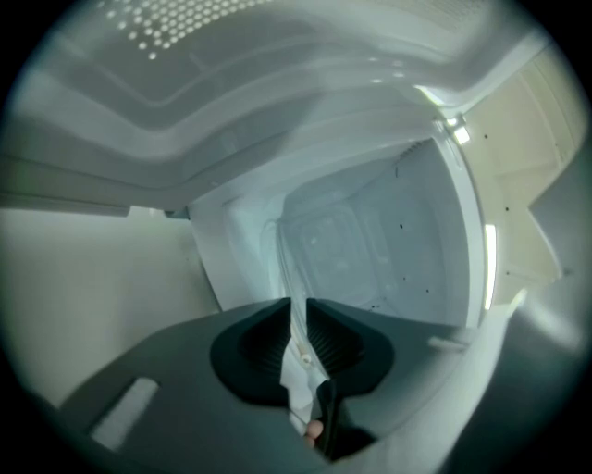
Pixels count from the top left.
Camera-wise, the surface at (297,248) or the surface at (373,319), which is closer? the surface at (373,319)
What depth would a depth sensor at the camera report for the surface at (356,298)? 31.1 cm
How much is the distance from the surface at (336,281) to the surface at (346,250)? 8.0 cm
dist the surface at (373,319) to the surface at (297,248)? 26.1 cm
Depth estimate for the surface at (309,278), please. 31.8 cm
Calculate the distance from the surface at (377,308) to the surface at (356,298). 6.0 cm
Depth reading at the surface at (336,281)? 31.7 cm
Range to the surface at (346,250)? 31.5 cm
